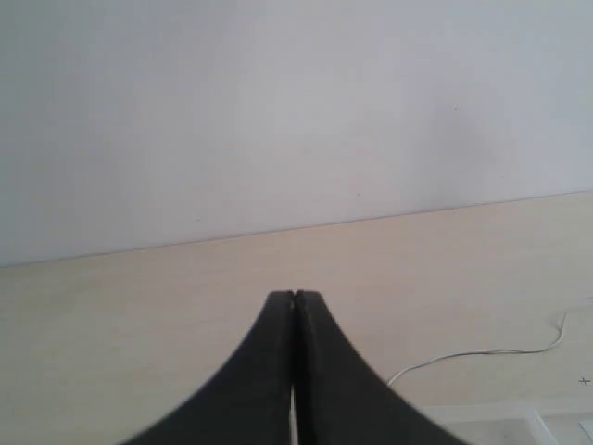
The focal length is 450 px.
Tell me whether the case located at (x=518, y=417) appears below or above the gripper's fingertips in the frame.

below

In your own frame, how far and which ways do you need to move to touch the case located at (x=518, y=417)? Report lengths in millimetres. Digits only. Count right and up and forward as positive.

(172, -211, 176)

